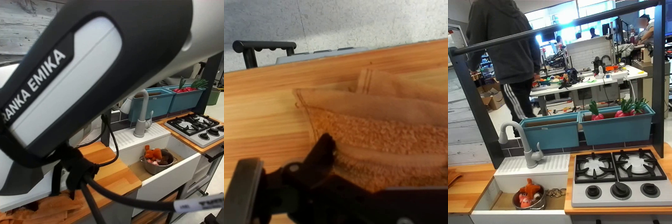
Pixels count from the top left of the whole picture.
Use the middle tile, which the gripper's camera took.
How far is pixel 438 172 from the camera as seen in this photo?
0.13 meters

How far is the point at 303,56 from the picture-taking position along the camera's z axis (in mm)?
261

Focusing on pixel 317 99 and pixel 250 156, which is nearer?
pixel 317 99

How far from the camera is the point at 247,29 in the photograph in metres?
0.74

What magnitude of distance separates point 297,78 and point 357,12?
60.6cm

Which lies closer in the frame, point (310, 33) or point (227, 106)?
point (227, 106)

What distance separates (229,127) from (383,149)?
0.11 metres

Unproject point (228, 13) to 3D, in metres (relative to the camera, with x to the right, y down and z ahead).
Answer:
(-0.326, -0.301, 0.727)

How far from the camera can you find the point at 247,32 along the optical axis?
741 millimetres

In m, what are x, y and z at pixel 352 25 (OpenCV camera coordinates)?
(0.050, -0.263, 0.691)

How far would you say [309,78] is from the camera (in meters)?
0.14

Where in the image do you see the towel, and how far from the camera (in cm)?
[392, 131], 12.8 cm

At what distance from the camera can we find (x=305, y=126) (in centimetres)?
15.2

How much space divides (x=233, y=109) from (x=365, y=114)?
0.294ft

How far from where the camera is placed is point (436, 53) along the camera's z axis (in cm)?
12.7

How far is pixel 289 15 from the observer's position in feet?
2.32

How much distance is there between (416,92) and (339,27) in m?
0.62

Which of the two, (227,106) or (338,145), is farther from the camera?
(227,106)
